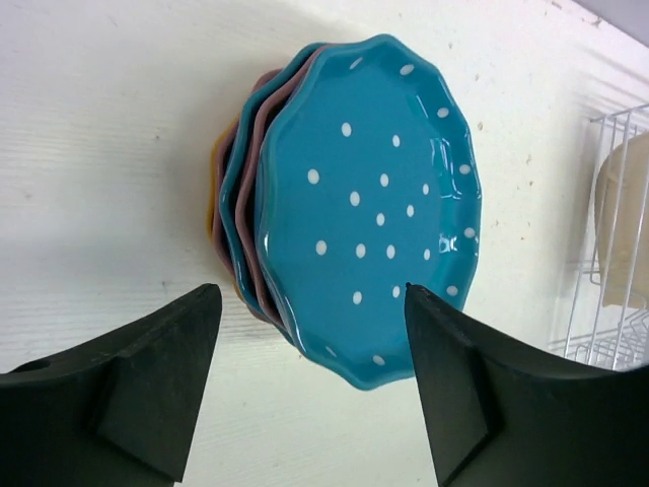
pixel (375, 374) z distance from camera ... 0.221 m.
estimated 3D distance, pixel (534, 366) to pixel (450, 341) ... 0.027 m.
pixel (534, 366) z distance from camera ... 0.070 m.
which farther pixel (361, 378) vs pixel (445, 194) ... Pixel (445, 194).
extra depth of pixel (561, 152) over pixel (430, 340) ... 0.353 m.
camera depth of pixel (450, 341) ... 0.097 m.
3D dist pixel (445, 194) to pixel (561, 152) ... 0.278 m.
